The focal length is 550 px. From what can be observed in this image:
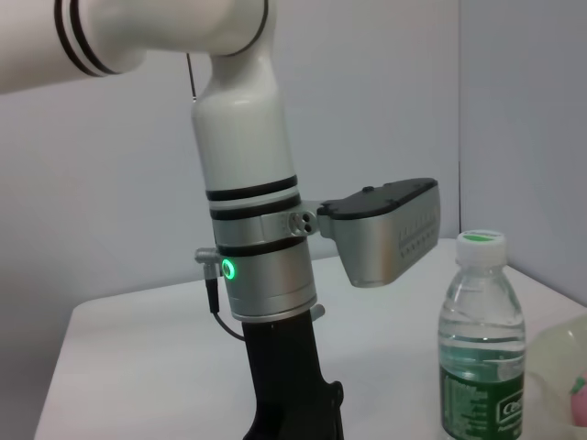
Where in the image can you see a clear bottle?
(479, 352)

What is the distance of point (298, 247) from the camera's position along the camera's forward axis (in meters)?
0.333

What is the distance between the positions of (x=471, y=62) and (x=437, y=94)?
0.068 meters

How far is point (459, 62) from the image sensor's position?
0.851m

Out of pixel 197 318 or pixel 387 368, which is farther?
pixel 197 318

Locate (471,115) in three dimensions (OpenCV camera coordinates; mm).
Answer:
(259, -160, 840)

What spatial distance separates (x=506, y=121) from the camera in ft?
2.480

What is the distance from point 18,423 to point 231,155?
718mm

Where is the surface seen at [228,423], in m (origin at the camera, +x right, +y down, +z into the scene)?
(-0.063, 0.181, 0.498)

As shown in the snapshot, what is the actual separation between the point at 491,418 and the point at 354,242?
18.5 cm

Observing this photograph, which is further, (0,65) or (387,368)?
(387,368)

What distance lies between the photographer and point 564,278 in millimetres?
690

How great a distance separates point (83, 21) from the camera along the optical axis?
298mm

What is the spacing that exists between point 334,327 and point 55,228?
410mm

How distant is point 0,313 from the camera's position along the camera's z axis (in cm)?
78.1

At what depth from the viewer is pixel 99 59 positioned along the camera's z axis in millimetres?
311

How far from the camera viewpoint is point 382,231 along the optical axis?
0.963ft

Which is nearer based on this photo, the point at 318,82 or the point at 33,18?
the point at 33,18

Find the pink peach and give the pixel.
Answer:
[580, 400]
